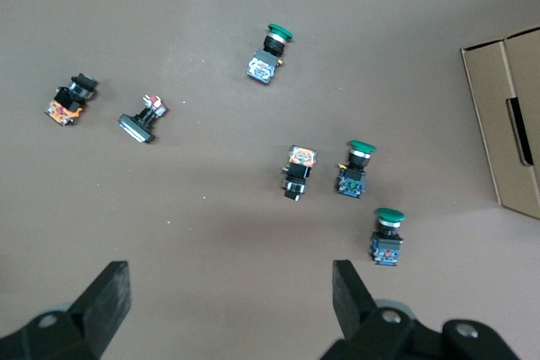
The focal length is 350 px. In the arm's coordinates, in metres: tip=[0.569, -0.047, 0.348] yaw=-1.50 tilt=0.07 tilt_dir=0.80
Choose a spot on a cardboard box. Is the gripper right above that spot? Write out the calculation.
Cardboard box: pixel (502, 67)
Spot straight below the gripper: (256, 171)
Offset right in the image ≈ 0.306 m
Offset up in the image ≈ 0.135 m
Image right, in the arm's axes = (cos(yaw), sin(yaw)) = (cos(-1.50), sin(-1.50)) = (0.071, -0.997)
Image up, in the arm's axes = (-sin(yaw), cos(yaw)) = (0.997, 0.071)
Move = offset right × image right + offset up × image up = 0.306 × (0.071, -0.997) + 0.135 × (0.997, 0.071) = (0.156, -0.295) m
Goal = tip + move = (0.569, -0.047) + (0.156, -0.295) = (0.725, -0.342) m
Distance to move = √(0.156² + (-0.295)²) = 0.334 m
Lined up (within 0.02 m)? 0.334 ≥ 0.02, so no
